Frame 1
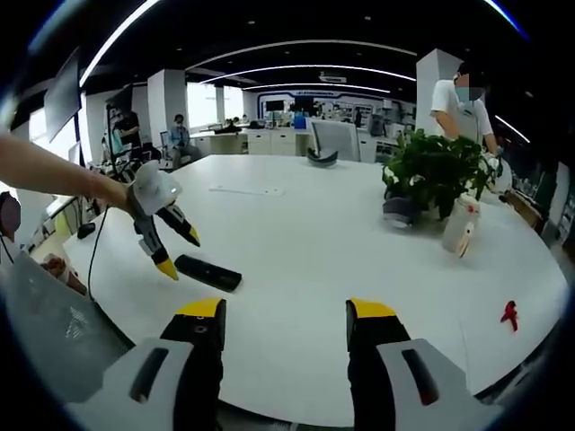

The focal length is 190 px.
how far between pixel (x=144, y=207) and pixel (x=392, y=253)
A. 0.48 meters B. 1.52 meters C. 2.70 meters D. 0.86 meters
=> A
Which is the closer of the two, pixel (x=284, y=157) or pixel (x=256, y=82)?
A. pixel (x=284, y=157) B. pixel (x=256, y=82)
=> A
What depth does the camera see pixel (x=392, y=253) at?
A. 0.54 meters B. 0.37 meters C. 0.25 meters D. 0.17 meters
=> B
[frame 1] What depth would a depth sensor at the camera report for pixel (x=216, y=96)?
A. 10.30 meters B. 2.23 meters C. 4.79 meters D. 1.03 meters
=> C
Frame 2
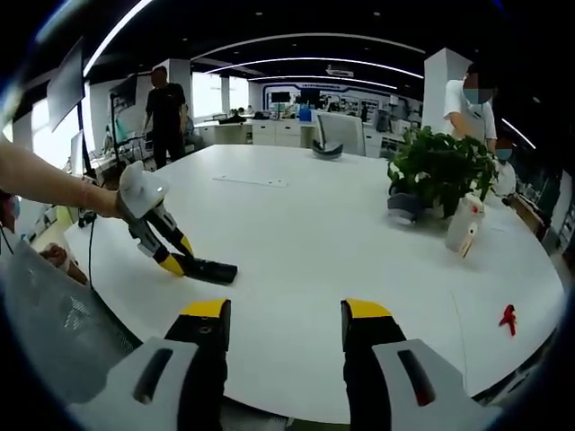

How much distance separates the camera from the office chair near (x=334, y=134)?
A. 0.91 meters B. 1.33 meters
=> B
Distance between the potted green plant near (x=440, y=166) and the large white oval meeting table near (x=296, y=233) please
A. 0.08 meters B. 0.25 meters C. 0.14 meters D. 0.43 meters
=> D
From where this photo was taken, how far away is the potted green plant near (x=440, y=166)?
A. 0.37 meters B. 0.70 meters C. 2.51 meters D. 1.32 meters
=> A
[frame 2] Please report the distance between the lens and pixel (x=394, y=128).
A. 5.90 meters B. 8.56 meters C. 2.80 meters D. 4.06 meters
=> C
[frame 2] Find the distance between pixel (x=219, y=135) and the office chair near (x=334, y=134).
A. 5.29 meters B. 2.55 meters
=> B
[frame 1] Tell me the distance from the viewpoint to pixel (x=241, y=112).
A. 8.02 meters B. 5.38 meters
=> B
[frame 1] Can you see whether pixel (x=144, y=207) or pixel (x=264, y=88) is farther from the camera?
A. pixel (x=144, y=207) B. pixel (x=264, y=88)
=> B
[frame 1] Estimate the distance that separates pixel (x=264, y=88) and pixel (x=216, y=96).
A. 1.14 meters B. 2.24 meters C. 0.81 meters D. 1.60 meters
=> D
